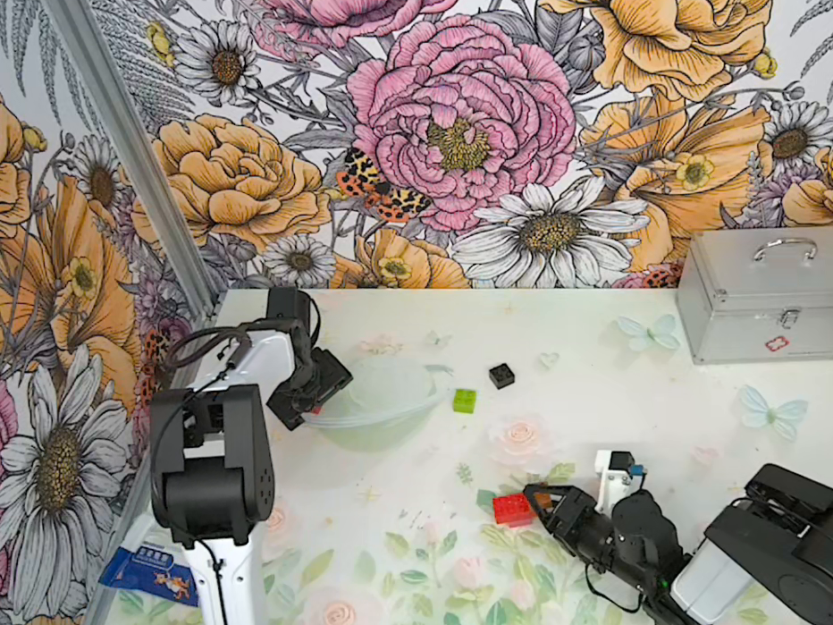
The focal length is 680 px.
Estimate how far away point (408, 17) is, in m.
0.90
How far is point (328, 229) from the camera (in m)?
1.16
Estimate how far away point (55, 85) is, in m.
0.86
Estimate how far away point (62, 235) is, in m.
0.88
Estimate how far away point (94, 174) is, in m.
0.94
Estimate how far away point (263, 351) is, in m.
0.73
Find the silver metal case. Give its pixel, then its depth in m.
(773, 294), 1.053 m
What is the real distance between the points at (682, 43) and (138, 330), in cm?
91.4
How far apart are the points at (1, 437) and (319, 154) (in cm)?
57.0
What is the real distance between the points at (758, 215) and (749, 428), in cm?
36.6
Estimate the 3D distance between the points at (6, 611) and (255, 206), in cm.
66.7
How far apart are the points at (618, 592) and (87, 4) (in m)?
1.00
